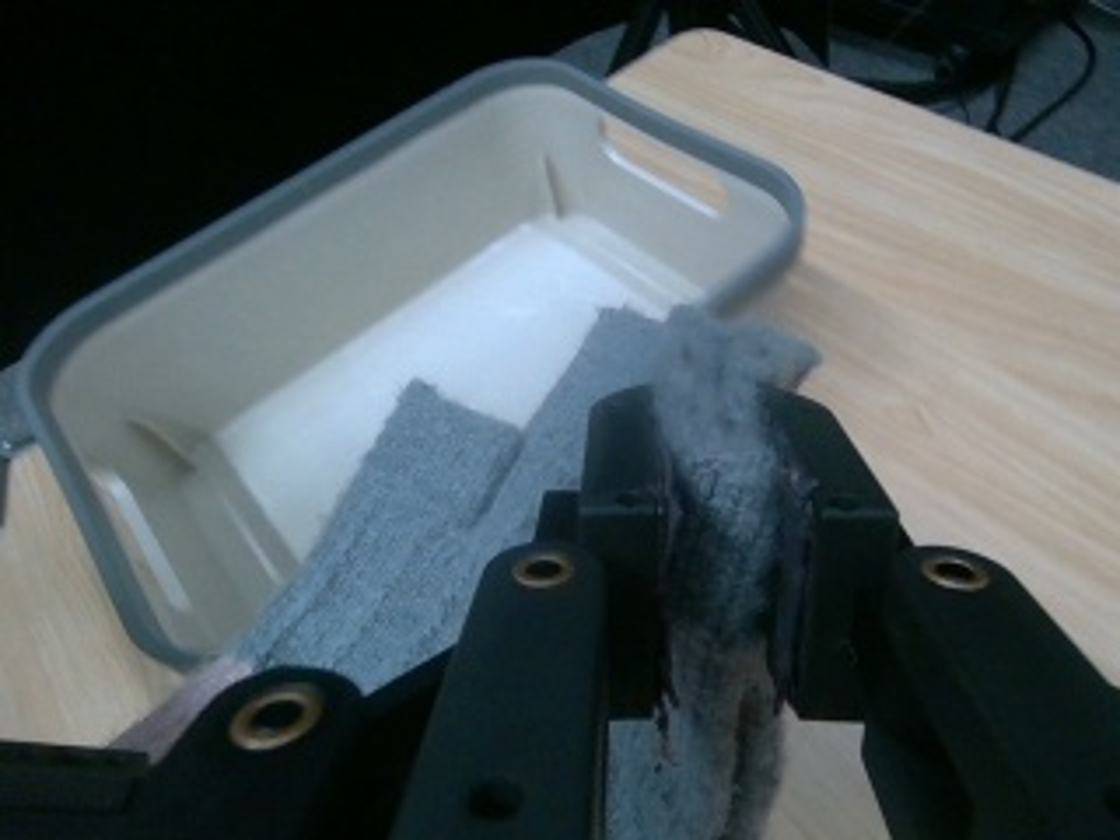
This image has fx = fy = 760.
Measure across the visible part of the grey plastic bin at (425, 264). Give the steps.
True span ~ 26.5 cm
Edges: (77, 524), (673, 124)
Span in pixels = sqrt((673 - 77)**2 + (524 - 124)**2) = 718 px
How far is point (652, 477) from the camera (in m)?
0.082
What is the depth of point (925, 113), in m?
0.442
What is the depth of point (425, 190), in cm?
37.1
